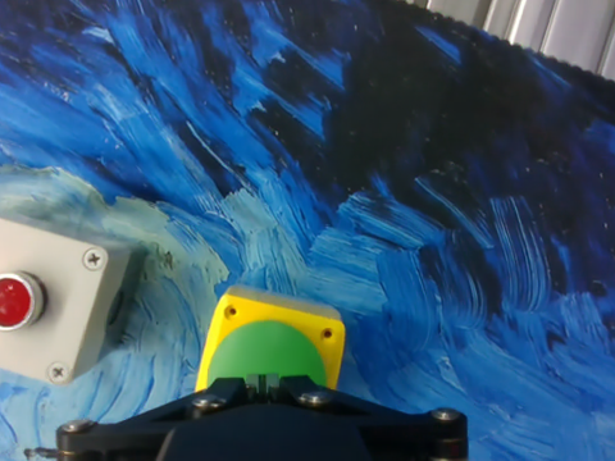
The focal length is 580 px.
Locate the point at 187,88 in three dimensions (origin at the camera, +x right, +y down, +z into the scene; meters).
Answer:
(-0.078, -0.092, 0.372)

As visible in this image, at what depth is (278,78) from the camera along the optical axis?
375 millimetres

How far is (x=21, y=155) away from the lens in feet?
1.206

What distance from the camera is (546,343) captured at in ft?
1.248

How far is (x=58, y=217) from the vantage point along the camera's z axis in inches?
14.47

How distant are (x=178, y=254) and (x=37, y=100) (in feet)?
0.447

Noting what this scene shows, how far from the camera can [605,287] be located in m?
0.382

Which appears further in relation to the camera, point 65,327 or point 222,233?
point 222,233

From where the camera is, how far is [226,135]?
373 mm

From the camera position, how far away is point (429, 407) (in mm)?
378

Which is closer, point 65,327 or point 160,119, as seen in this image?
point 65,327

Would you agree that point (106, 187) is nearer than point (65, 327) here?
No

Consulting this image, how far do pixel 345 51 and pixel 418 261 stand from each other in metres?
0.144

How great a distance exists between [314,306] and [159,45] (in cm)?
19.6

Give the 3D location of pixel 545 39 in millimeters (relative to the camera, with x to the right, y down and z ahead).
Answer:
(152, -123, 382)

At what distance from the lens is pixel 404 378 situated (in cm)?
37.7

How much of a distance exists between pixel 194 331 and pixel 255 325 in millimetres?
97

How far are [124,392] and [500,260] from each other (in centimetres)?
25.6

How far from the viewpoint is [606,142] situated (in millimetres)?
383

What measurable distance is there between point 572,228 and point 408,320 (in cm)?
12.0

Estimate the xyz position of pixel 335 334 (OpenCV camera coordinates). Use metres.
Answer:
(0.015, 0.056, 0.311)
